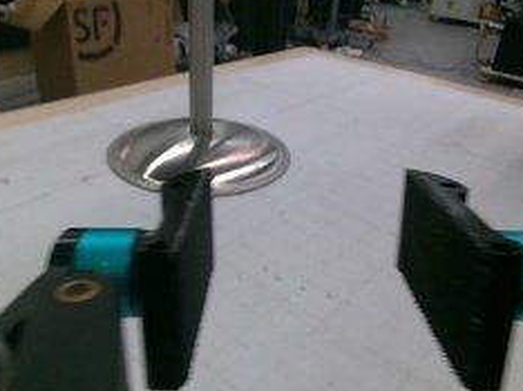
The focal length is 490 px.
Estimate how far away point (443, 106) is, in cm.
57.4
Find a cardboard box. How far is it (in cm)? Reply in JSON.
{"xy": [99, 23], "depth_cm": 183.1}
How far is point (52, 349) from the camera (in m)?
0.057
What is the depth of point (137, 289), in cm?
7.6
